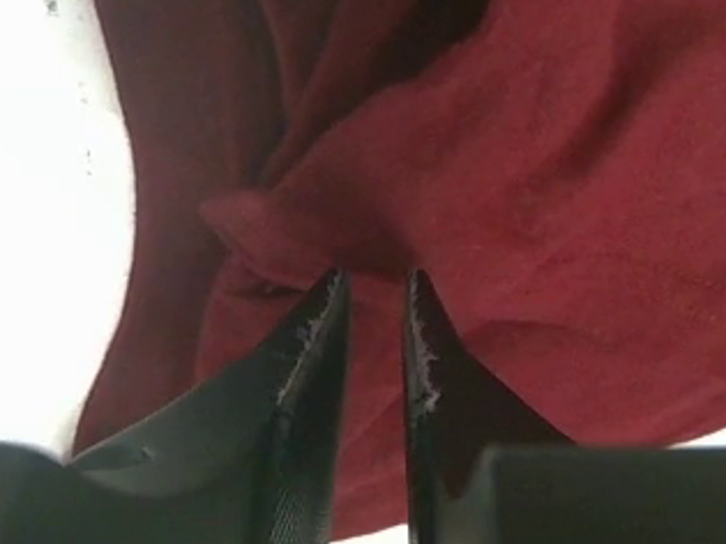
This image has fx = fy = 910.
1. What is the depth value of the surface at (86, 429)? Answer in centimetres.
18.8cm
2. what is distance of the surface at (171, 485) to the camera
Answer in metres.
0.066m
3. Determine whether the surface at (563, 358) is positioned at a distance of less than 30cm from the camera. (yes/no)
yes
